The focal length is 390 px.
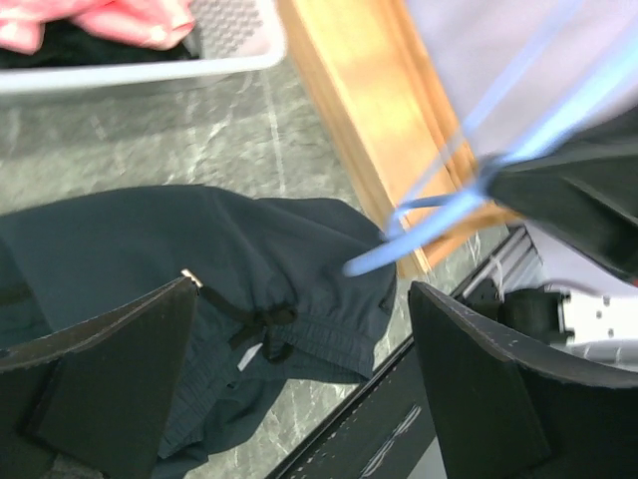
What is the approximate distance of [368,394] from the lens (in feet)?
1.575

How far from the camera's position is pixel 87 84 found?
271 millimetres

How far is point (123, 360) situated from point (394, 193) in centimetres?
52.2

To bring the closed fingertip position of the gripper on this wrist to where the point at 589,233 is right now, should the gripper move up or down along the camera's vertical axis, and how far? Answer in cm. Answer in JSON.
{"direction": "up", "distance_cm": 2.2}

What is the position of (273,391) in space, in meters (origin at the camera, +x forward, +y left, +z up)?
(0.400, 0.045, -0.154)

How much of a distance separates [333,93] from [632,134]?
0.397m

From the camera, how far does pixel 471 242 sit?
2.218ft

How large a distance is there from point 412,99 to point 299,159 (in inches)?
10.92

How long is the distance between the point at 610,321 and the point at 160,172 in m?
0.537

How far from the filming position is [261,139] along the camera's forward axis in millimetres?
471

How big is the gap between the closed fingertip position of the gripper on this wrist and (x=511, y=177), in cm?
10.1

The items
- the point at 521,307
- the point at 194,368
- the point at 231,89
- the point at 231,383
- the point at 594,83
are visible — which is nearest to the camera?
the point at 594,83

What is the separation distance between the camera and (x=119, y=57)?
1.087ft

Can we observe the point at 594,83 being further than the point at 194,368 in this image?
No

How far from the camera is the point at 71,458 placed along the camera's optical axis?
0.250 ft

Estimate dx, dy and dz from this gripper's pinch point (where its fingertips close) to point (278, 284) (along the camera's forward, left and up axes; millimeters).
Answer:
(223, 31, -23)

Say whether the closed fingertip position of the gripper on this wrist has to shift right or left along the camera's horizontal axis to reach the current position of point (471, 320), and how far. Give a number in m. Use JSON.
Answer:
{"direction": "right", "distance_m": 0.046}

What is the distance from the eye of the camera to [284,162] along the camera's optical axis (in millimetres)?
483

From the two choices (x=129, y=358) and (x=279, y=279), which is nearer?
(x=129, y=358)

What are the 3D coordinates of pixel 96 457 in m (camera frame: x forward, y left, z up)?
(0.084, 0.048, -0.047)

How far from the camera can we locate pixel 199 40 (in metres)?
0.433

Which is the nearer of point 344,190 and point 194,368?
point 194,368

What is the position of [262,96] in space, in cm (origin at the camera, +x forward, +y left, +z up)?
(48.6, 6.9, 18.2)

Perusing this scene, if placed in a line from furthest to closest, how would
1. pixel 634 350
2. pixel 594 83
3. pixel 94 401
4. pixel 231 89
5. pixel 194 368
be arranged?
pixel 634 350 → pixel 231 89 → pixel 194 368 → pixel 594 83 → pixel 94 401

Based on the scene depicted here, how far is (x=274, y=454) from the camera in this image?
398 mm

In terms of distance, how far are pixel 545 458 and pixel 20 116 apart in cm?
42.5

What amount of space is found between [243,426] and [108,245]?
8.28 inches
